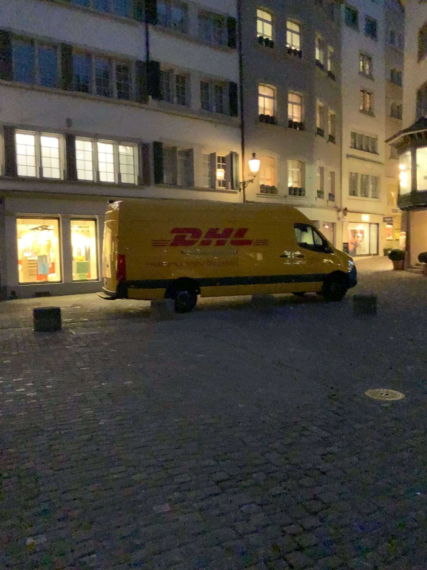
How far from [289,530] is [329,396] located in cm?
204

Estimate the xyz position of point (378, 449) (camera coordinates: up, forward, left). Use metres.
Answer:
(-1.10, 3.04, -1.07)

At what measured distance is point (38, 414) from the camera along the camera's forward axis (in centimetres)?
393

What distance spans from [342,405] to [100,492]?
2135 millimetres

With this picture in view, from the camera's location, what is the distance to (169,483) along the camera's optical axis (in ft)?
8.83

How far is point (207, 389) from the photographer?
4.50 m

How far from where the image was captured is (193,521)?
2324 millimetres

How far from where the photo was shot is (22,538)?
2219mm

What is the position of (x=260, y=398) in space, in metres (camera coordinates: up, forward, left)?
(-1.06, 4.18, -0.42)

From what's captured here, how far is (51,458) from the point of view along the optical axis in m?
3.08

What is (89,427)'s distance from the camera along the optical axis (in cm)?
359

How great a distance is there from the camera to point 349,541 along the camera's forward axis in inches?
84.4

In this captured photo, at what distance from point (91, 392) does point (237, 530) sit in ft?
8.49

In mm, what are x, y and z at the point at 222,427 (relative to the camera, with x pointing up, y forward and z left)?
(-1108, 3514, -73)

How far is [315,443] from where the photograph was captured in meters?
3.18
